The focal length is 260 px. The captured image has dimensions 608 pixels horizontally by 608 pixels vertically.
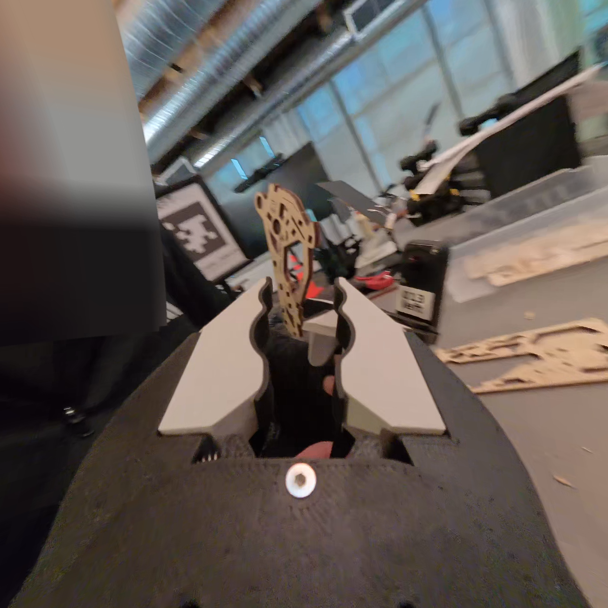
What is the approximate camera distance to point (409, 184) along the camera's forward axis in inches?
45.05

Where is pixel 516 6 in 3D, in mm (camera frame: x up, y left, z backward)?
(3959, -2827, -3391)

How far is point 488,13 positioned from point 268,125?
3449mm

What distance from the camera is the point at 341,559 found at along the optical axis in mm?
40

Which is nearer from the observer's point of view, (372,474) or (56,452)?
(372,474)

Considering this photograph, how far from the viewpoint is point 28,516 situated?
0.183m

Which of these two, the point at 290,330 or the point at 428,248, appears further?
the point at 428,248

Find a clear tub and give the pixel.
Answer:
(526, 230)

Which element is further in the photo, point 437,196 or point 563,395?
point 437,196

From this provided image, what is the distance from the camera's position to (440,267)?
0.242 m

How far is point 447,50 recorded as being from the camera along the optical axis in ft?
12.479

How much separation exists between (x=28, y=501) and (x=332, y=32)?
526.6cm

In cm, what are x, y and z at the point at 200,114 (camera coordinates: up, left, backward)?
(235.4, 127.8, -316.2)

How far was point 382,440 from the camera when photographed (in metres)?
0.064

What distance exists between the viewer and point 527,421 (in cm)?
22.8

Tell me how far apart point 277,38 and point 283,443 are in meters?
3.779

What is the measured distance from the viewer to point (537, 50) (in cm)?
343.9

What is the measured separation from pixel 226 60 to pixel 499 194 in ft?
10.814

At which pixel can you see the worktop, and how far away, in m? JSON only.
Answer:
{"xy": [542, 460], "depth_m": 0.198}
